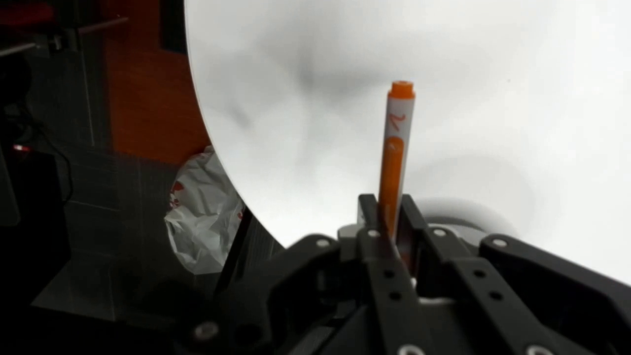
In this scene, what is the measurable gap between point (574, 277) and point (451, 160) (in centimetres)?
24.8

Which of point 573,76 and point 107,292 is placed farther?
point 107,292

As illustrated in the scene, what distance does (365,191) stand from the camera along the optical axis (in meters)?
0.358

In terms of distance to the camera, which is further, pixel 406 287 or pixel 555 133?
pixel 555 133

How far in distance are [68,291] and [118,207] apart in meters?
0.598

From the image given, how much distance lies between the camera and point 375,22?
0.278 meters

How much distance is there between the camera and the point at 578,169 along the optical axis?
339 mm

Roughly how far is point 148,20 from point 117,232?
2.765 ft

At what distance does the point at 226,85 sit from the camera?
306 mm

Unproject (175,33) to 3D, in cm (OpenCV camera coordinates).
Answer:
(-39.5, -40.3, 100.3)

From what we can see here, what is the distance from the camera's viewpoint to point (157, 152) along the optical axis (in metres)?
1.239

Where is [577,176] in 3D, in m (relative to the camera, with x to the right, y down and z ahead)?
(0.245, -0.002, 0.343)

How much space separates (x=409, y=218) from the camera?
0.468 feet

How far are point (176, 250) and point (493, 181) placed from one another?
0.912 metres

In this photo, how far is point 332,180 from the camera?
13.91 inches

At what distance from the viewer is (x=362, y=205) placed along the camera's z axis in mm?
157

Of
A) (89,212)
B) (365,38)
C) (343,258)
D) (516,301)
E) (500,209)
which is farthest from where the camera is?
(89,212)

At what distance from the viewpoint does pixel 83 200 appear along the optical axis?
52.81 inches

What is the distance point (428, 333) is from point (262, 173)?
0.289 metres

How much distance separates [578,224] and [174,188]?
3.218 ft

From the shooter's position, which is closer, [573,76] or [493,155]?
[573,76]

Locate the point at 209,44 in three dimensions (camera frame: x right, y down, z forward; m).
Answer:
(-0.087, -0.107, 0.289)

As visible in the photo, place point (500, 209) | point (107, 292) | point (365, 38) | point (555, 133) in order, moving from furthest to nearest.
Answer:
point (107, 292) → point (500, 209) → point (555, 133) → point (365, 38)
